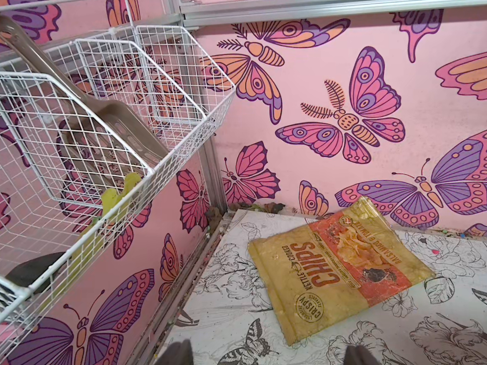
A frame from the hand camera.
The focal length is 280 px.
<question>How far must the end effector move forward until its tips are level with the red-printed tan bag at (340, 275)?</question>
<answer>Close to 333 millimetres.</answer>
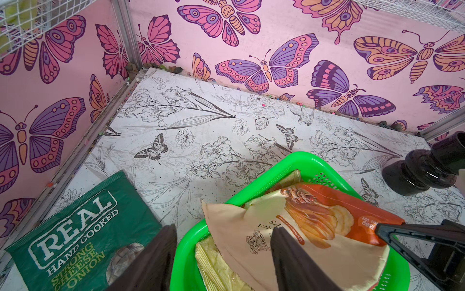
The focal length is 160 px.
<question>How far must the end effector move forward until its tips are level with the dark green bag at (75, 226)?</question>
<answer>Close to 140 millimetres.</answer>
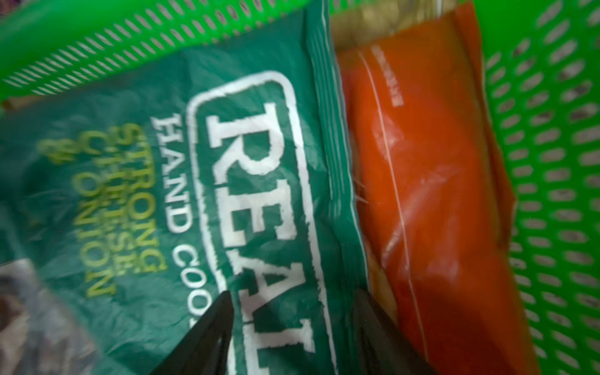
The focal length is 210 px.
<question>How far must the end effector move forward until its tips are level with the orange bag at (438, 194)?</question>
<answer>Close to 13 millimetres.</answer>
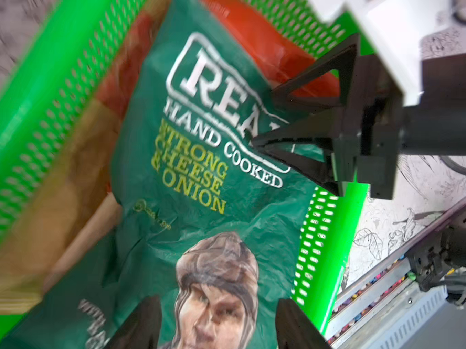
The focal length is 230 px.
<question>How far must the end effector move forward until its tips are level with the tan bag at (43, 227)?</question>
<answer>Close to 70 millimetres.</answer>
